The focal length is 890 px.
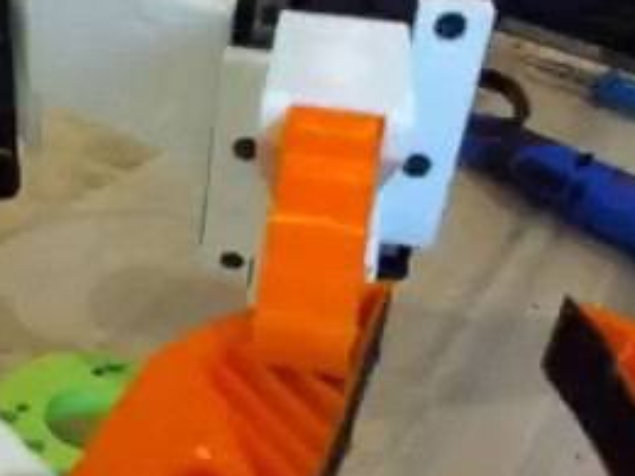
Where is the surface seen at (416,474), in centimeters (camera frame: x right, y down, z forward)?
(4.0, 9.8, 37.8)

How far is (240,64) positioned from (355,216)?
0.095 meters

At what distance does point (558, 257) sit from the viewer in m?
0.550

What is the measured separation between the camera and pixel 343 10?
23.8cm

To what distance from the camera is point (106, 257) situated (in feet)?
1.514

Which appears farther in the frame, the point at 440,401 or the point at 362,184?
the point at 440,401

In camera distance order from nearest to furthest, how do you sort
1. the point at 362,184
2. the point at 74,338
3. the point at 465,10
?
the point at 362,184
the point at 465,10
the point at 74,338

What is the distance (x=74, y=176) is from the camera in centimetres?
52.3

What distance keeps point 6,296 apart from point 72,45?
163 mm

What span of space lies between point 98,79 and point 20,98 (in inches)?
1.82

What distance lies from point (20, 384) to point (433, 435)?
0.595 ft

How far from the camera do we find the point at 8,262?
439 millimetres

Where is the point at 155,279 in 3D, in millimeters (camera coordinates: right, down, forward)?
(-84, 21, 456)

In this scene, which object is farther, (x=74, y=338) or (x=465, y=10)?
(x=74, y=338)

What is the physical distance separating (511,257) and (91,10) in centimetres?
32.2

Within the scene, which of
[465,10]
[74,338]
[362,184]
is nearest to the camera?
[362,184]

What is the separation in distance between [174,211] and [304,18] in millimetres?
298

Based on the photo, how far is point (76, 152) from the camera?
1.796ft

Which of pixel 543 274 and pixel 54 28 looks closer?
pixel 54 28

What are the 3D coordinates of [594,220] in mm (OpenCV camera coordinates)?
(155, -9, 555)

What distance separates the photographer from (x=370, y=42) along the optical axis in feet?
0.728

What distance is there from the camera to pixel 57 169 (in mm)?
526

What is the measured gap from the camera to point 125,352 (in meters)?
0.400
